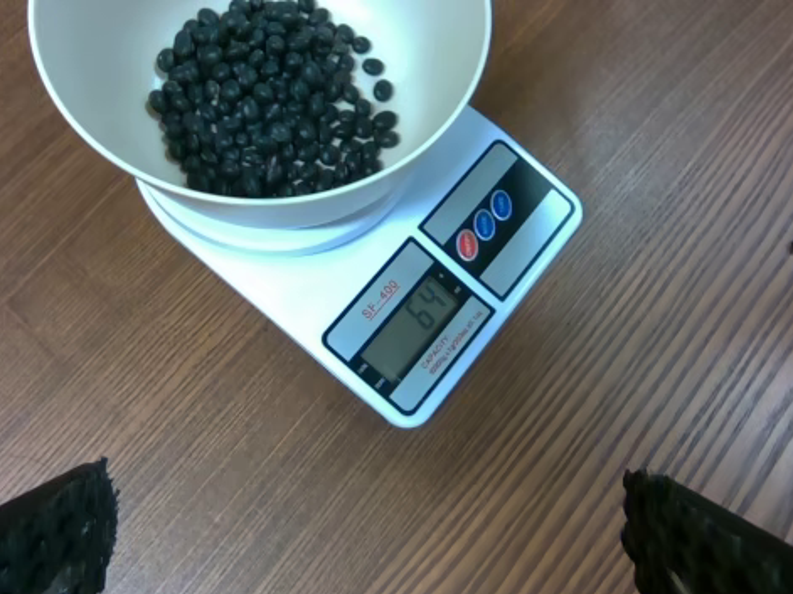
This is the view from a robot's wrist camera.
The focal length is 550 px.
Lining my fingers up with the white bowl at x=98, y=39 takes a sideways move of 0.116 m left.
The Euclidean distance from the gripper fingertips to the white scale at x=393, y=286 is 0.172 m.
In the tool frame, the up-or-down offset from the tool line to the white bowl is 0.072 m up.
